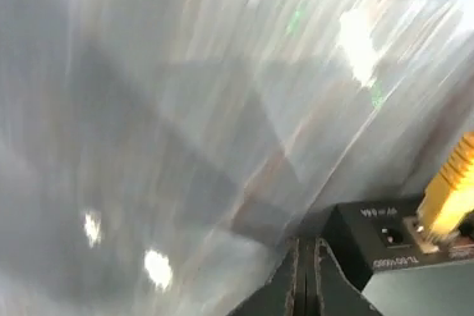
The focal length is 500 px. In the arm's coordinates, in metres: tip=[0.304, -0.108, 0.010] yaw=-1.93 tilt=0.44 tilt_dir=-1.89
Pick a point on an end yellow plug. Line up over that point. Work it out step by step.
End yellow plug: at (454, 192)
Going straight down, the gripper lands at: (297, 231)
Gap right in the image: about 0.042 m
Gap up in the image: about 0.015 m
Image right, in the arm's axes = (cos(yaw), sin(yaw)) = (cos(-1.93), sin(-1.93)) = (-0.352, -0.936)
Image up, in the arm's axes = (-sin(yaw), cos(yaw)) = (0.936, -0.352)
Move = gap right * image right + gap up * image up = 0.042 * (-0.352, -0.936) + 0.015 * (0.936, -0.352) = (-0.001, -0.045) m
New position = tip + move = (0.304, -0.108) + (-0.001, -0.045) = (0.303, -0.153) m
Distance to move = sqrt((-0.001)^2 + (-0.045)^2) = 0.045 m
Lined up to begin with (within 0.02 m)? 0.045 >= 0.02, so no
